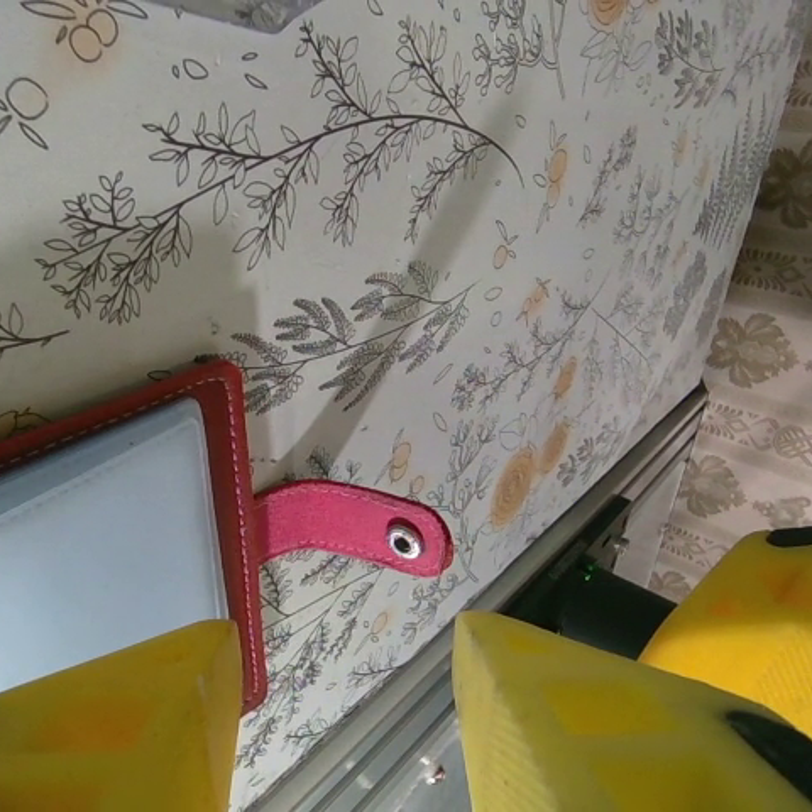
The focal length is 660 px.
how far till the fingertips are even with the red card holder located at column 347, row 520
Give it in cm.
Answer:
6.9 cm
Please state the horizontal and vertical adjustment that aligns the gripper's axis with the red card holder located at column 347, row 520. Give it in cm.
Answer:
0.1 cm to the right, 2.7 cm down
